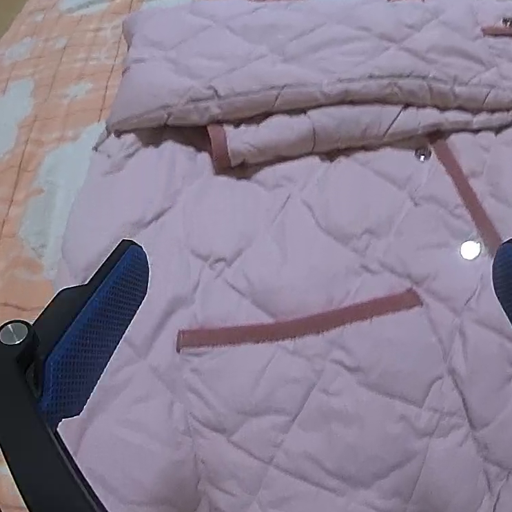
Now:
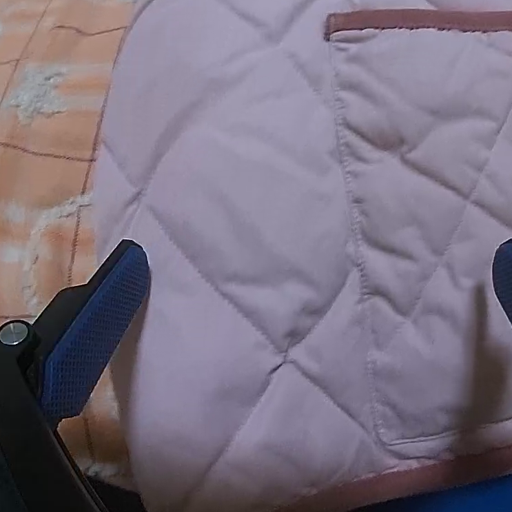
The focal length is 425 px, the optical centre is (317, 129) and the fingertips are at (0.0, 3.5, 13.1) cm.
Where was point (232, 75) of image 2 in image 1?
[117, 384]
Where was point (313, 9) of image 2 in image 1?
[170, 323]
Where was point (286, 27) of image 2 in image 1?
[150, 344]
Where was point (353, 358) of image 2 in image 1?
out of view
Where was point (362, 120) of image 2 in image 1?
[200, 414]
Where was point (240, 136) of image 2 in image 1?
[127, 428]
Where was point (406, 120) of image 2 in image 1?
[226, 418]
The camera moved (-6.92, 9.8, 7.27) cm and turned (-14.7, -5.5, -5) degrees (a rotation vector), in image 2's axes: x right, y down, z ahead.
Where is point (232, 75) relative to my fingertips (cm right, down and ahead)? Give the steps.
Same point in image 1: (117, 384)
Lens distortion: too large to triangulate
Estimated depth ≈ 15.0 cm
Right of the camera = (x − centre x) × depth ÷ focal length = (232 − 317) × 15.0 ÷ 425 = -3.0 cm
Down from the camera = (y − centre y) × depth ÷ focal length = (75 − 129) × 15.0 ÷ 425 = -1.9 cm
Offset = (right, down, depth) − fingertips = (-3.0, -1.9, 15.0) − (0.0, 3.5, 13.1) = (-3.0, -5.4, 1.9) cm
Between the fingers? no
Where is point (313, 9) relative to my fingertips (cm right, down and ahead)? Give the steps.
Same point in image 1: (170, 323)
Lens distortion: too large to triangulate
Estimated depth ≈ 17.0 cm
Right of the camera = (x − centre x) × depth ÷ focal length = (313 − 317) × 17.0 ÷ 425 = -0.2 cm
Down from the camera = (y − centre y) × depth ÷ focal length = (9 − 129) × 17.0 ÷ 425 = -4.8 cm
Offset = (right, down, depth) − fingertips = (-0.2, -4.8, 17.0) − (0.0, 3.5, 13.1) = (-0.2, -8.3, 3.9) cm
Between the fingers? no
